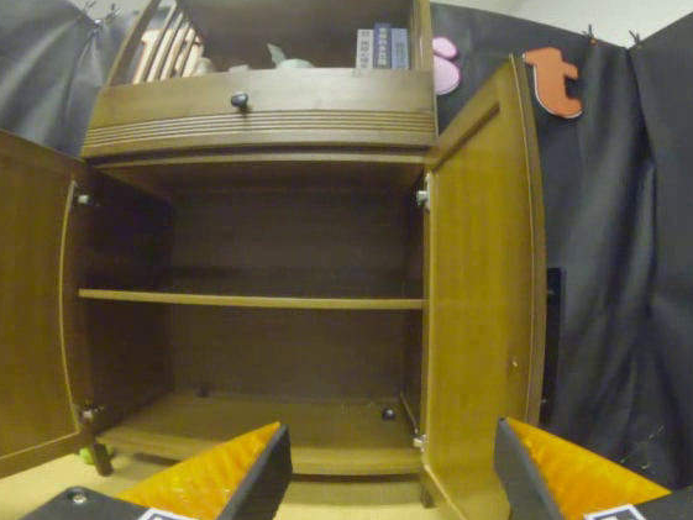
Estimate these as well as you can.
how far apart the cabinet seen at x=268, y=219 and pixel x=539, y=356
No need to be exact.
71 cm
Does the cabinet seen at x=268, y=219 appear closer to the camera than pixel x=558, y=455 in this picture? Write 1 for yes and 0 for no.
0
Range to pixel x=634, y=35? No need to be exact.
96 cm
